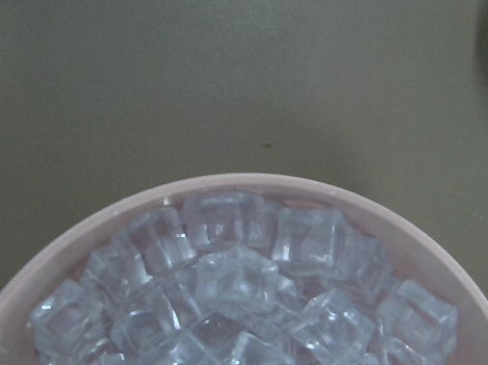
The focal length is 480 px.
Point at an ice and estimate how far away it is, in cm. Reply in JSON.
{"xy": [332, 329], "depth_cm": 17.3}
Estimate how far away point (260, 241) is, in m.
0.18
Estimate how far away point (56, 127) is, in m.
0.25
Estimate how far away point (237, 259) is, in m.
0.18
